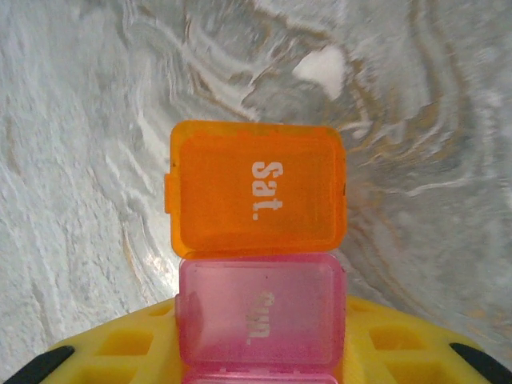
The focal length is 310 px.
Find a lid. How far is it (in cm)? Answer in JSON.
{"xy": [254, 188], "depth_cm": 7.2}
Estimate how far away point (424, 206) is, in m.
0.104
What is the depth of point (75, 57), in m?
0.162
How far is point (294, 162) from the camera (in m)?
0.071
